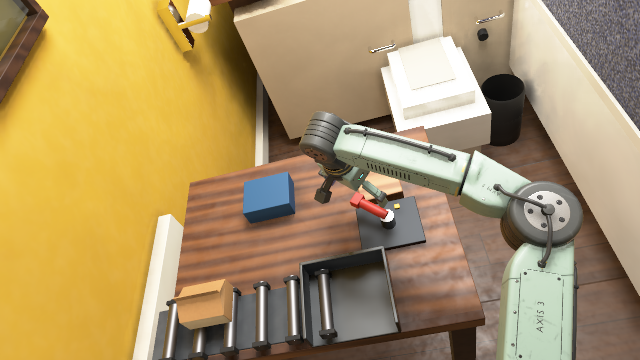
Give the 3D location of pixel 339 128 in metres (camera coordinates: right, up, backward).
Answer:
(0.033, 0.087, -0.743)

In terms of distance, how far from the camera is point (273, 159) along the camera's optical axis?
235.4cm

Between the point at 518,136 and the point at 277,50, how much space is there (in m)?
1.150

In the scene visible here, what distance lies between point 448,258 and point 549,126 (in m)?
1.103

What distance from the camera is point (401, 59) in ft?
6.180

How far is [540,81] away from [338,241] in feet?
3.947

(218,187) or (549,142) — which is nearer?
(218,187)

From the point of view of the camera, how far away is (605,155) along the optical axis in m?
1.342

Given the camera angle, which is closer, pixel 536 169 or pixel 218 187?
pixel 218 187

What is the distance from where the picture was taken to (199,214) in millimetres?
1176

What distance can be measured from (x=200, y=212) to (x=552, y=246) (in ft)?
2.830

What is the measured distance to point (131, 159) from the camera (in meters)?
1.179

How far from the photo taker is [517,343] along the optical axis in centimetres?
56.1

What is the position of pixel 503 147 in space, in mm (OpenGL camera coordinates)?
(836, 148, -2007)

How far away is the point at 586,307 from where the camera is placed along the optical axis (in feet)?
4.995

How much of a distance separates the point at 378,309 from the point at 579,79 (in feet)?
3.428

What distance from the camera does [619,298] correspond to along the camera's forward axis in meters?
1.512

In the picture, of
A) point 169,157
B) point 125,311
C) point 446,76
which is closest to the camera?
point 125,311

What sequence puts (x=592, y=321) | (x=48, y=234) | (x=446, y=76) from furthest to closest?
(x=446, y=76) > (x=592, y=321) > (x=48, y=234)

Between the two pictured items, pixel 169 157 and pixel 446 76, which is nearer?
pixel 169 157

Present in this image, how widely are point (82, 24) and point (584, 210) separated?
1823 mm

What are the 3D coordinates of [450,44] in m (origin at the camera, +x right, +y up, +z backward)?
(0.555, 0.576, -1.871)

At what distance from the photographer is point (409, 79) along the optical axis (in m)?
1.796
